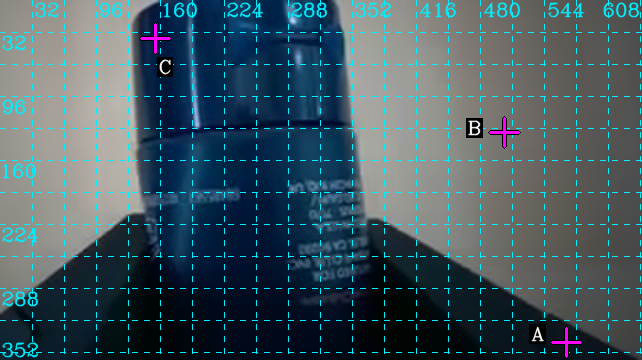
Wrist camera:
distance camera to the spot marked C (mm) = 91
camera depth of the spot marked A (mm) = 75
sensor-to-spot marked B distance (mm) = 201
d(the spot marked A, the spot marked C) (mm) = 56
